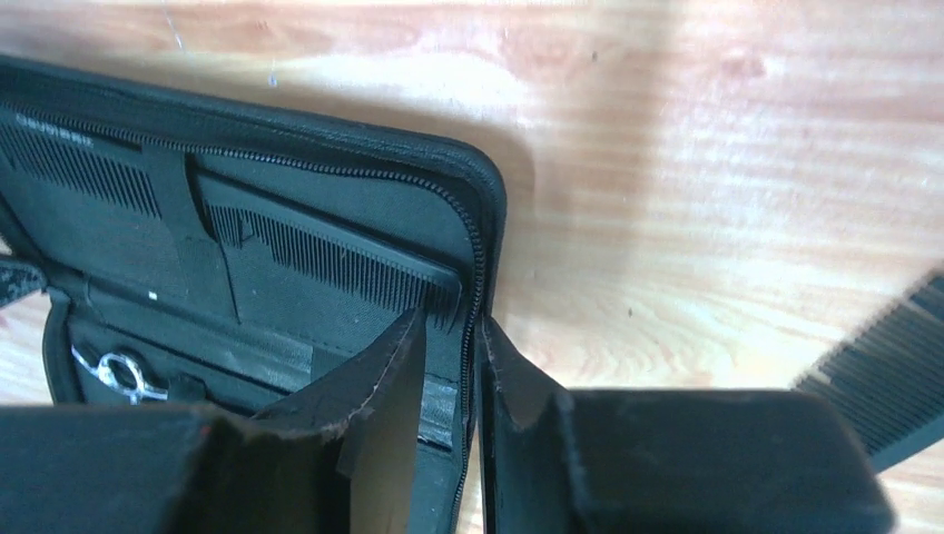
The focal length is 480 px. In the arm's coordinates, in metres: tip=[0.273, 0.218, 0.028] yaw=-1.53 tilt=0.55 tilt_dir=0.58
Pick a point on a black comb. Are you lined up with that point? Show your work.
Black comb: pixel (328, 253)
Spot straight below the gripper: (451, 316)
Error right in the picture ~ -0.042 m
Error up in the picture ~ 0.018 m
Picture right, in the arm's axes = (cos(yaw), sin(yaw)) = (cos(-1.53), sin(-1.53)) = (0.041, -0.999)
Picture up, in the arm's axes = (-sin(yaw), cos(yaw)) = (0.999, 0.041)
Move = error right * picture right + error up * picture up = -0.042 * (0.041, -0.999) + 0.018 * (0.999, 0.041) = (0.016, 0.043) m
Goal = tip + move = (0.273, 0.218) + (0.016, 0.043) = (0.289, 0.261) m
Distance to move = sqrt(0.016**2 + 0.043**2) = 0.046 m
Lined up (within 0.02 m)? 0.046 >= 0.02, so no
